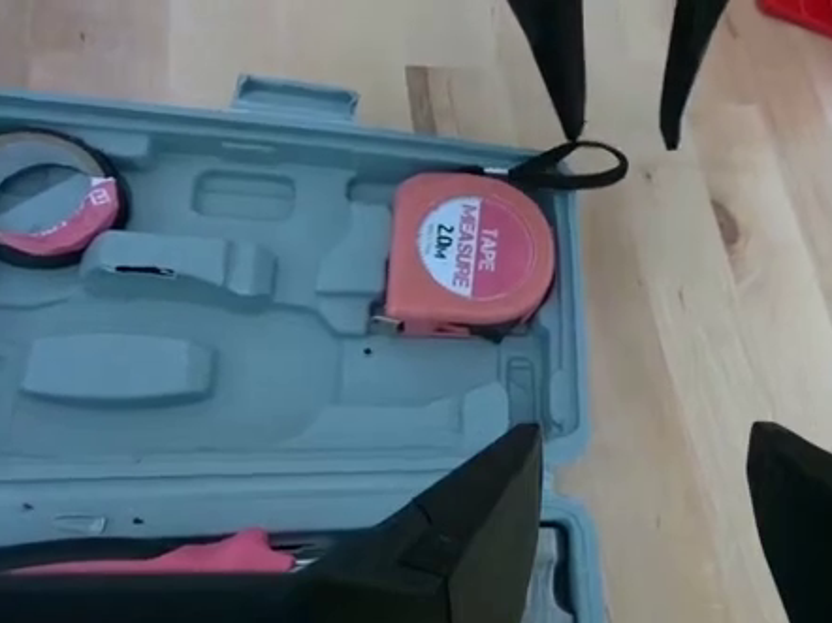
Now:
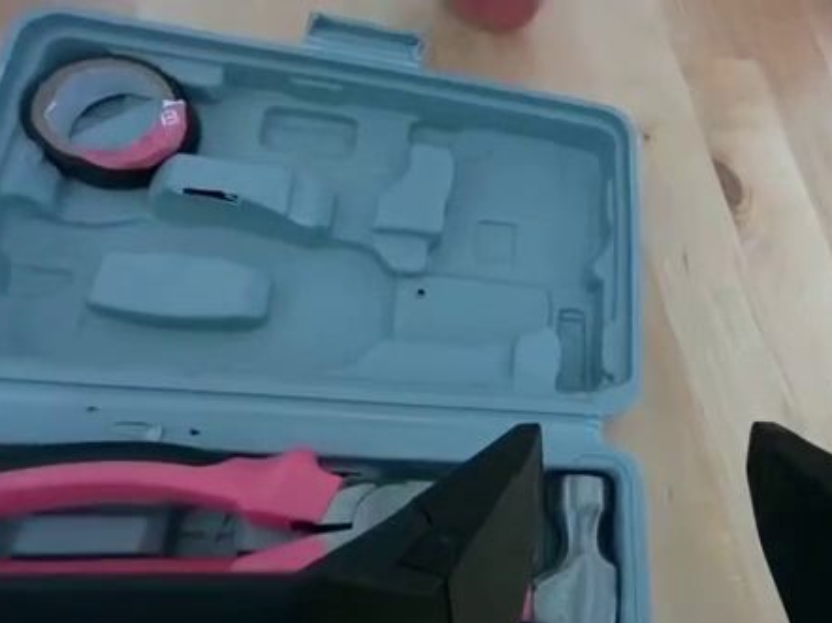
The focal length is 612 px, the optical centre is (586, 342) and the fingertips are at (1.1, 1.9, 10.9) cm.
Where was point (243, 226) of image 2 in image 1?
[181, 297]
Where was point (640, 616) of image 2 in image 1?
out of view
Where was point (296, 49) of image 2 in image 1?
[224, 114]
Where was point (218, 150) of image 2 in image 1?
[150, 221]
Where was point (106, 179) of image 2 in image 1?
[34, 261]
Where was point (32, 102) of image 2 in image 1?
out of view
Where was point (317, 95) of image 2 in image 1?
[250, 156]
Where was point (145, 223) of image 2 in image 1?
[78, 300]
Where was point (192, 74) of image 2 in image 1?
[118, 145]
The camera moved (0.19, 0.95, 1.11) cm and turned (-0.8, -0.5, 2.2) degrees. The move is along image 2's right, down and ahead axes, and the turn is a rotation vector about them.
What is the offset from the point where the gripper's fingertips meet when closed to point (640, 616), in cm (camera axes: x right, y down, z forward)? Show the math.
In image 1: out of view, so can't triangulate
Depth ≈ 17.5 cm
Right of the camera = (x - centre x) × depth / focal length = (640 - 586) × 17.5 / 612 = 1.5 cm
Down from the camera = (y - centre y) × depth / focal length = (616 - 342) × 17.5 / 612 = 7.8 cm
Offset = (right, down, depth) - fingertips = (1.5, 7.8, 17.5) - (1.1, 1.9, 10.9) = (0.4, 5.9, 6.6) cm
Between the fingers? no
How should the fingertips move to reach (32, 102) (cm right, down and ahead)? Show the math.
In image 1: out of view, so can't triangulate
Depth ≈ 18.7 cm
Right of the camera ≈ -17.1 cm
Down from the camera ≈ -7.4 cm
Offset = (right, down, depth) - fingertips = (-17.1, -7.4, 18.7) - (1.1, 1.9, 10.9) = (-18.2, -9.3, 7.8) cm
Between the fingers? no
